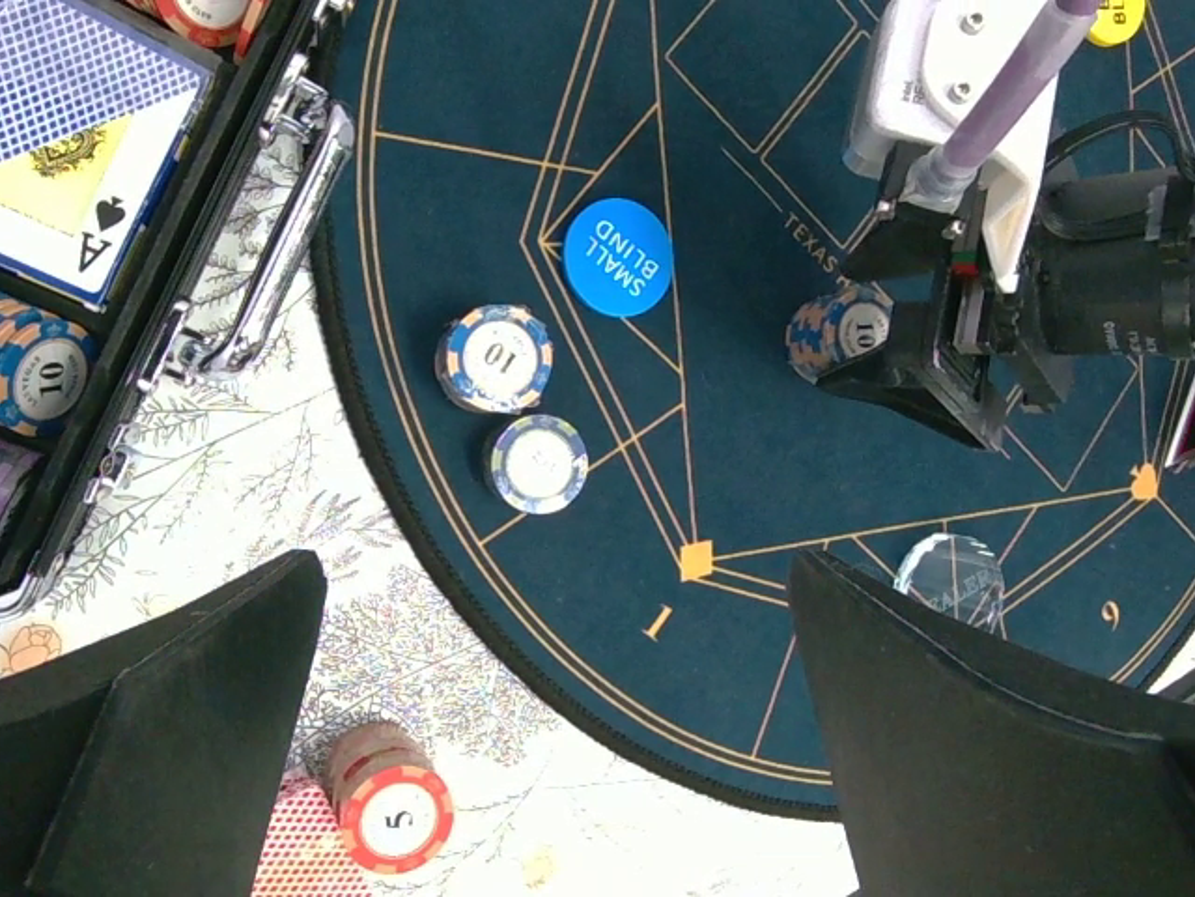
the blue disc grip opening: 1.9 in.
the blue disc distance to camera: 13.5 in.
